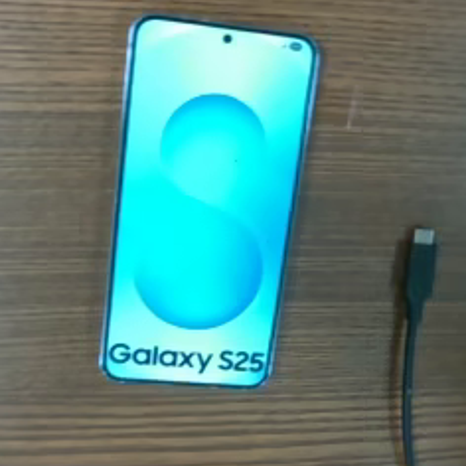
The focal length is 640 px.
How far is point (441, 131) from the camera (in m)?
0.27
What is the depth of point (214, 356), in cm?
26.4
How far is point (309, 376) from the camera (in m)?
0.28
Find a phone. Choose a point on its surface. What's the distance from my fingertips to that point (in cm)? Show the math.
Where the fingertips would meet: pixel (231, 416), depth ≈ 9.5 cm
Phone: pixel (222, 79), depth ≈ 24.1 cm
Forward = object depth - fingertip depth = 24.1 - 9.5 = 14.6 cm
Right of the fingertips ≈ -0.5 cm
Down from the fingertips ≈ -7.5 cm
Distance = sqrt(forward^2 + right^2 + down^2) = sqrt(14.6^2 + (-0.5)^2 + (-7.5)^2) = 16.4 cm
